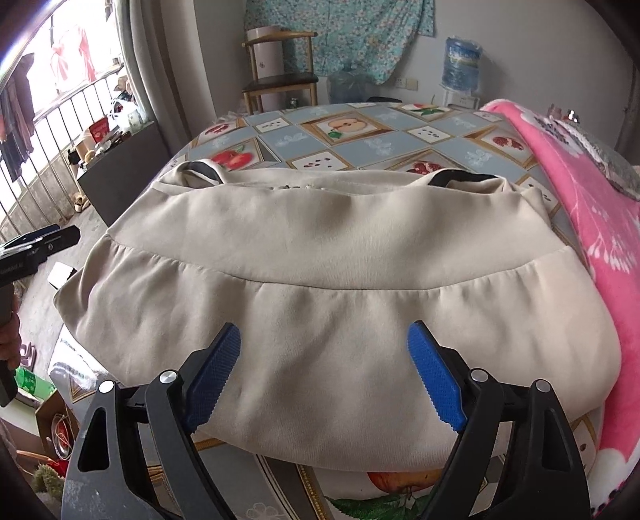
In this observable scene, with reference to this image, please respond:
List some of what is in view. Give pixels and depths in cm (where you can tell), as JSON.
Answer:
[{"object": "blanket", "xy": [592, 224]}, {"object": "garment", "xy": [340, 280], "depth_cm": 15.1}, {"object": "desk", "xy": [360, 132], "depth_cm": 35.7}, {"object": "chair", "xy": [280, 76], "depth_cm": 111.2}]

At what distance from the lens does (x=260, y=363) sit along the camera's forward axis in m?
0.122

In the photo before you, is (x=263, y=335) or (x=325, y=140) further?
(x=325, y=140)

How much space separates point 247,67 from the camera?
129.6 centimetres

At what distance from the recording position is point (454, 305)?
0.135 metres

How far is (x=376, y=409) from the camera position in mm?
105

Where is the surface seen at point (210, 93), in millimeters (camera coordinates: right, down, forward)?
(-731, -1055, 1143)

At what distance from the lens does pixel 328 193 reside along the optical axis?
0.189 meters

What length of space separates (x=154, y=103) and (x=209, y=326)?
1540 millimetres

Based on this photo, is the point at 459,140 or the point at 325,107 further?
the point at 325,107

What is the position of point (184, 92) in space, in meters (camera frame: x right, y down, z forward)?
(-0.948, -1.127, 1.133)

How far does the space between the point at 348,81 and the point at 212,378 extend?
1.712 metres

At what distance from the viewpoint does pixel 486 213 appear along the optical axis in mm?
172

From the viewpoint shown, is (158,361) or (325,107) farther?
(325,107)

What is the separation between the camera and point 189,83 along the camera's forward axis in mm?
1076

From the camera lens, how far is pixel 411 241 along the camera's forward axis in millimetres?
166

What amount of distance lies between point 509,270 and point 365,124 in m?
0.349

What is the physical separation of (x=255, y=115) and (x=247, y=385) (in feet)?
1.780
